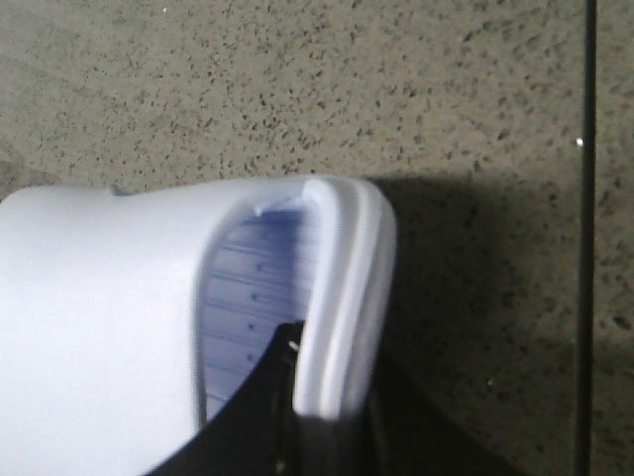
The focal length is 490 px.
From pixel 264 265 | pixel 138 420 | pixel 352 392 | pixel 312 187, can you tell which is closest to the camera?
pixel 352 392

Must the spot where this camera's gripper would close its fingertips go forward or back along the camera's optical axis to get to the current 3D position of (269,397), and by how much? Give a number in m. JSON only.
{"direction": "back", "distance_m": 0.036}

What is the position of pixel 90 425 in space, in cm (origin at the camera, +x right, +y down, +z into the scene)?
(-6.4, 5.7, 14.1)

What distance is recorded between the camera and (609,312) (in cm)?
11.0

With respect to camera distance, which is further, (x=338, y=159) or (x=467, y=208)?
(x=338, y=159)

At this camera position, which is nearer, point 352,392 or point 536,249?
point 352,392

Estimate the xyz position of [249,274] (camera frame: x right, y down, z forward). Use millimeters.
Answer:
(-22, 16, 166)

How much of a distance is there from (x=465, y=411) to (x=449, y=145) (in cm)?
7.3

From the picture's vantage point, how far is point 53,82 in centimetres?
32.8

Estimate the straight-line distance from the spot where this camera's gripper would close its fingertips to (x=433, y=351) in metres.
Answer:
0.034

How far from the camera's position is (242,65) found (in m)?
0.209

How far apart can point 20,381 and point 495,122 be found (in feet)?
0.524

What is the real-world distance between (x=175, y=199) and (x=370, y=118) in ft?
0.223

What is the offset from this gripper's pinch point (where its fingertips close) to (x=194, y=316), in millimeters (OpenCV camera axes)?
(-34, -9, 9)

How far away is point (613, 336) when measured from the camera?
10.9 cm

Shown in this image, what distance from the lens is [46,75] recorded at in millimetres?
339

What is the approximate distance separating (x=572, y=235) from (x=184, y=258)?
96 mm

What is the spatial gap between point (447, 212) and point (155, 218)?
8.4 centimetres

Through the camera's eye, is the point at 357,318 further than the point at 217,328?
No

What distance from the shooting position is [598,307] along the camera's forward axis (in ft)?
0.367

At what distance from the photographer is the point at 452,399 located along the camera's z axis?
12.8 cm

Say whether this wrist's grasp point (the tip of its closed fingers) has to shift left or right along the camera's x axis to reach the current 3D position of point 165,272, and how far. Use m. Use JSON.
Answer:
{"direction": "left", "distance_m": 0.042}

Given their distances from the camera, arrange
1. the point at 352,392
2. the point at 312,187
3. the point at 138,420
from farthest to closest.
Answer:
the point at 138,420, the point at 312,187, the point at 352,392

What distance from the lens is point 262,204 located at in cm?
13.1

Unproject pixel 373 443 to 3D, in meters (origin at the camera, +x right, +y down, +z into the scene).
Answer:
(0.009, 0.031, 0.070)

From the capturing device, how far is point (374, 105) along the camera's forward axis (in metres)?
0.162

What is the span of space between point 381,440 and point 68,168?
27.8cm
